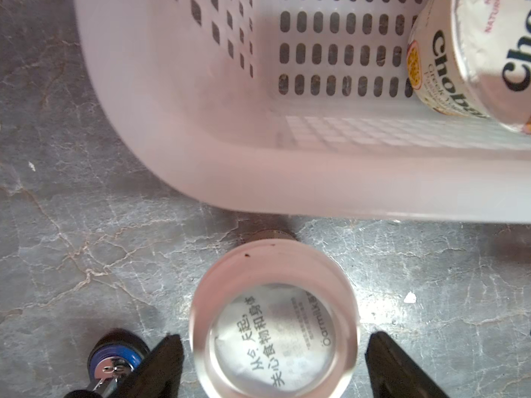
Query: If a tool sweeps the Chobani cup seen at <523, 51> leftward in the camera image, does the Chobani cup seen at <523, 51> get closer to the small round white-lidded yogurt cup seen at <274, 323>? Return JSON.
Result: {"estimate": "yes"}
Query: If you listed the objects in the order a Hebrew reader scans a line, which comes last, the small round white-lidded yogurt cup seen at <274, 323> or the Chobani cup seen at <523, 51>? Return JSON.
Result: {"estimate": "the small round white-lidded yogurt cup"}
